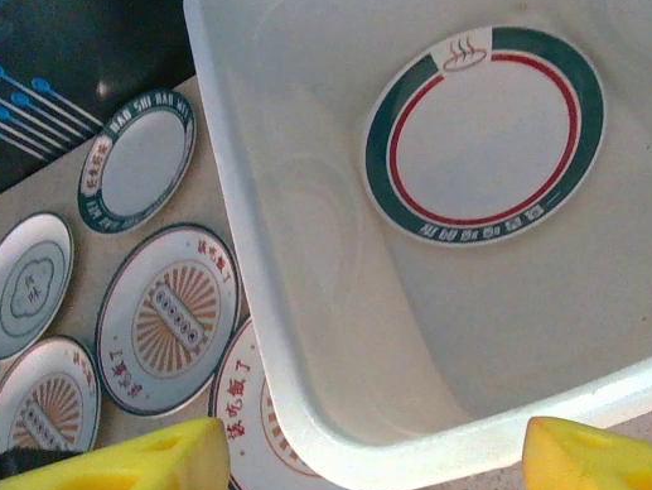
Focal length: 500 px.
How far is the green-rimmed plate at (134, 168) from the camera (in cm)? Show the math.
Actual size: about 17.8 cm
Edge pixels: (95, 231), (177, 93)
Size in pixels = sqrt((177 - 95)^2 + (231 - 93)^2) = 161 px
Depth = focal length * actual size / size in pixels = 500 * 17.8 / 161 = 55.3 cm
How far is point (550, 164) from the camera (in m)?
0.338
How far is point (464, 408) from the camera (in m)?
0.324
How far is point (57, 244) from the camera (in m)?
0.581
